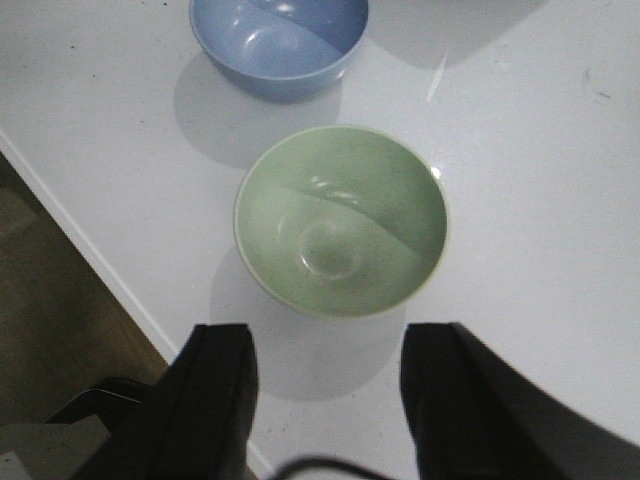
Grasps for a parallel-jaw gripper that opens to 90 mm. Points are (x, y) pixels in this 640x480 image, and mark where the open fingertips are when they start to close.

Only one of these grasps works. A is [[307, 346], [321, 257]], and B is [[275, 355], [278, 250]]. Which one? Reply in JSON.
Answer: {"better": "A", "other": "slips"}

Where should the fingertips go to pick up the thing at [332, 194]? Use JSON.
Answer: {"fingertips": [[337, 231], [454, 253]]}

